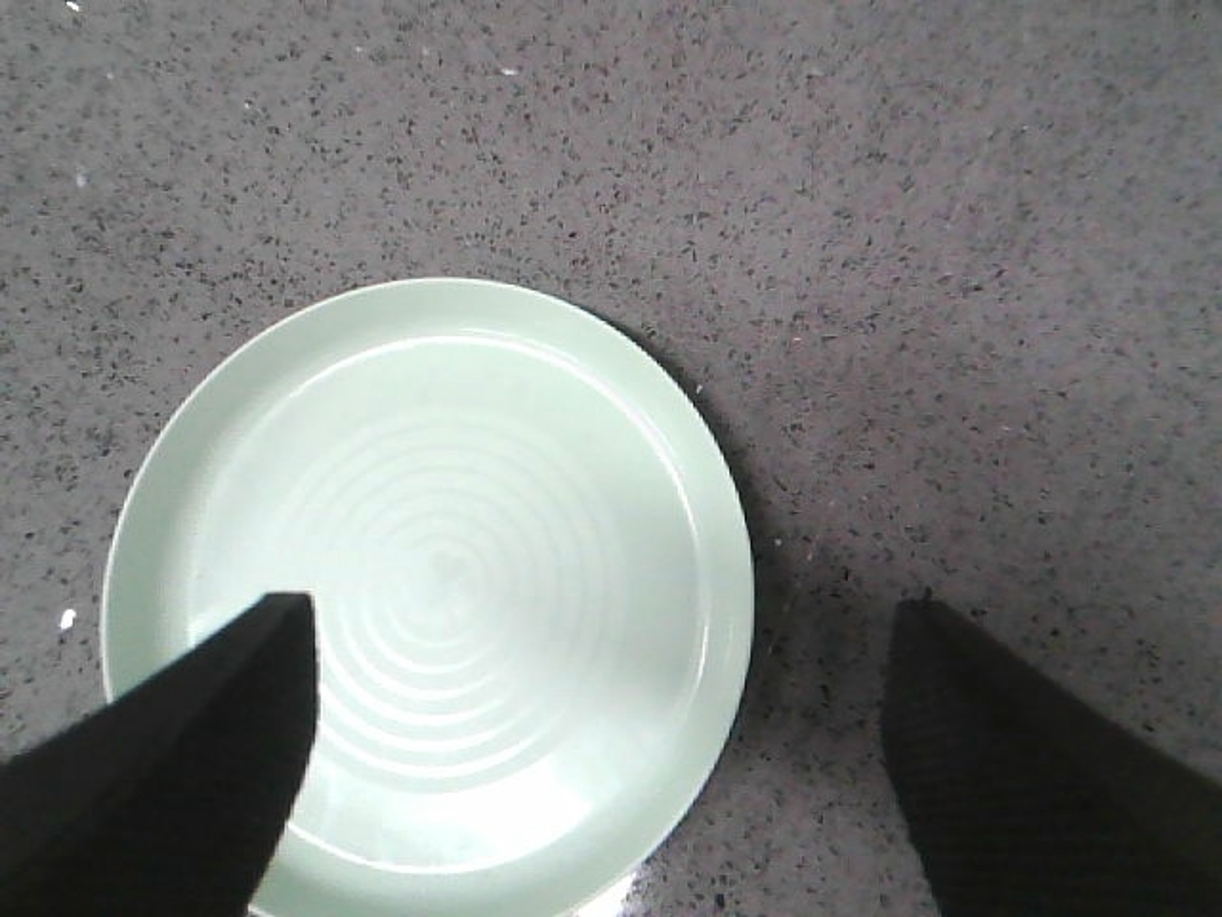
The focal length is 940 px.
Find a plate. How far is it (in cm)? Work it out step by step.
Pixel: (459, 518)
Opposite edges: (102, 597), (755, 597)
Span in pixels = 755 − 102 = 653 px
True span ≈ 18.6 cm
Depth = focal length × true span ÷ span in pixels = 940 × 18.6 ÷ 653 = 26.8 cm
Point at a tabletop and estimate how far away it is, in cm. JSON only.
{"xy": [955, 230], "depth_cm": 30.5}
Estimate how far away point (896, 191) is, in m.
0.309
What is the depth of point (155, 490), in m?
0.286
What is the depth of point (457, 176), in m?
0.315
